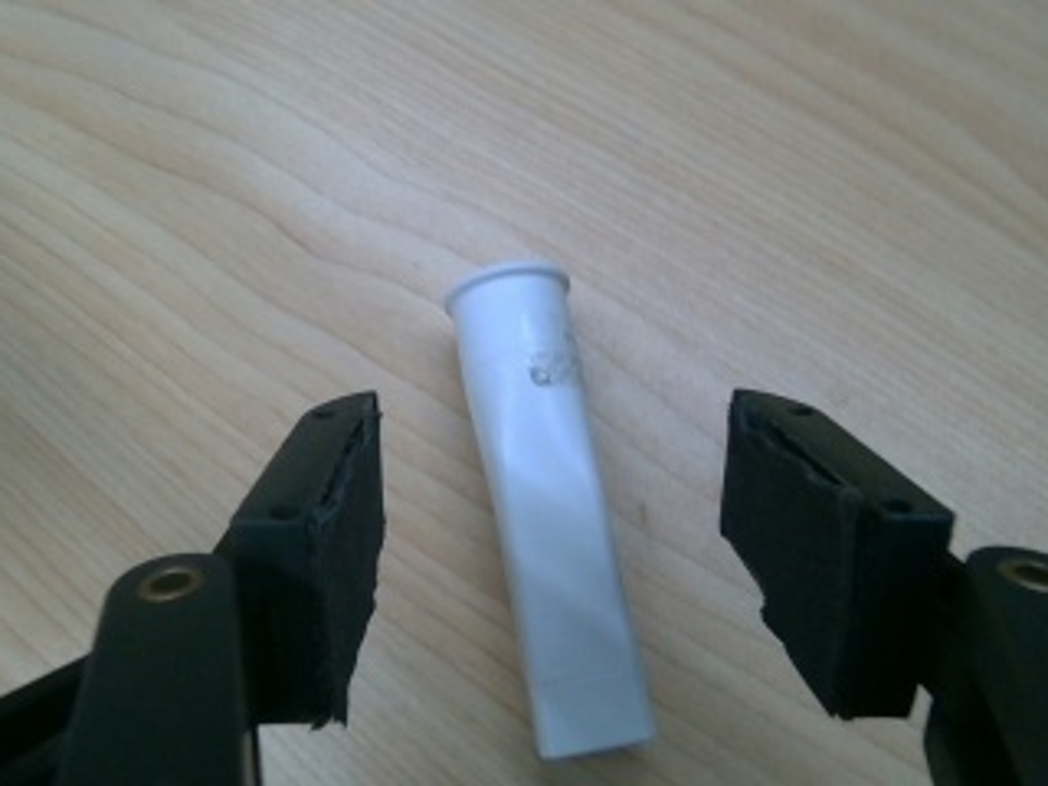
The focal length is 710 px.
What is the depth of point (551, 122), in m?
0.18
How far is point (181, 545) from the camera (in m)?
0.15
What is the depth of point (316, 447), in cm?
8.5
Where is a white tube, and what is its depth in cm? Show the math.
Position in the image: (545, 492)
Endpoints: (498, 518), (604, 497)
Apparent size = √((604 - 498)² + (518 - 497)²) = 108 px
Physical size ≈ 2.0 cm
Depth = focal length · physical size / apparent size = 710 · 2.0 / 108 = 13.1 cm
